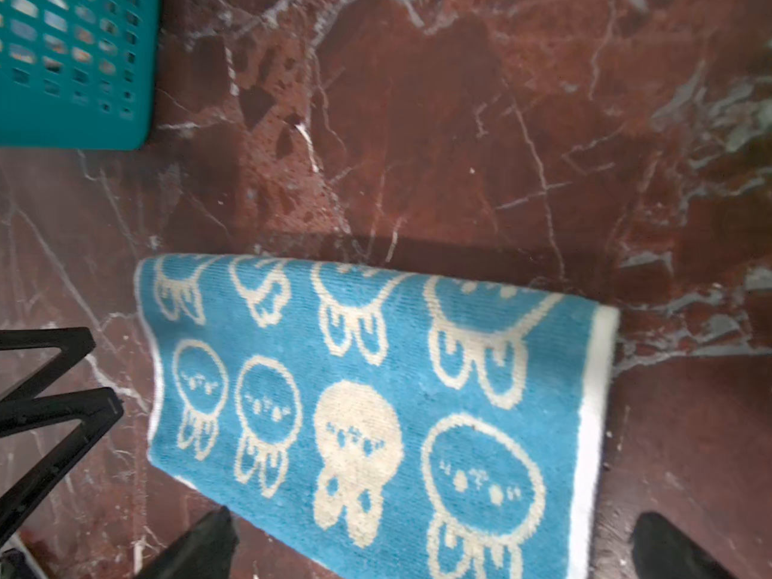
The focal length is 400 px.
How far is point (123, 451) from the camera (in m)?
0.32
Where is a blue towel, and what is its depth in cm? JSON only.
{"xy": [384, 409], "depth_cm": 17.7}
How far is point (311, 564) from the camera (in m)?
0.22
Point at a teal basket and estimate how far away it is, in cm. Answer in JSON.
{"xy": [13, 30], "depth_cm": 19.9}
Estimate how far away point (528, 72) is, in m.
0.15
